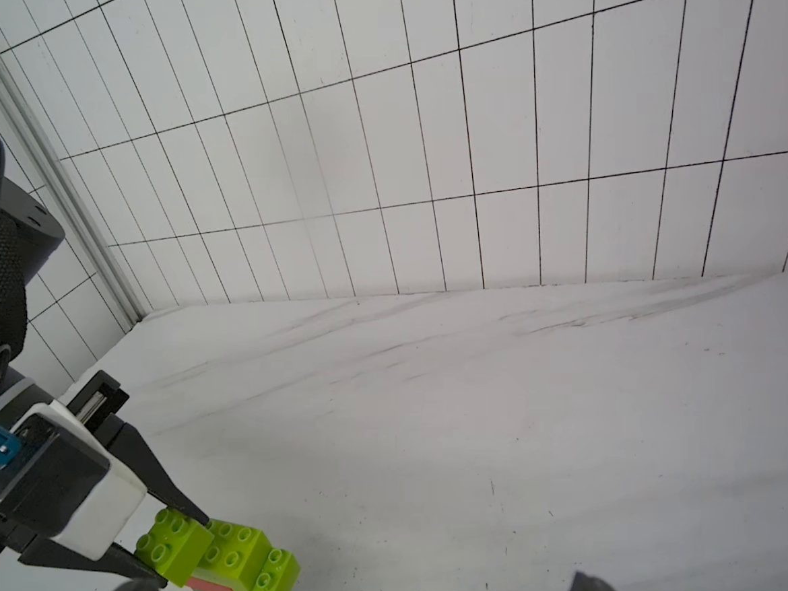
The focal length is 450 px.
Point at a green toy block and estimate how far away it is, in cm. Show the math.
Position in the image: (173, 546)
Edges: (151, 529), (198, 562)
Size in the image = sqrt((198 - 151)^2 + (562 - 529)^2) = 57 px
Real size: about 3.6 cm
Distance from the camera = focal length * real size / size in the image = 450 * 3.6 / 57 = 28.4 cm
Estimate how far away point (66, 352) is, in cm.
84.8
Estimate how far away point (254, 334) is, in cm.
75.2
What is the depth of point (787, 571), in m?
0.308
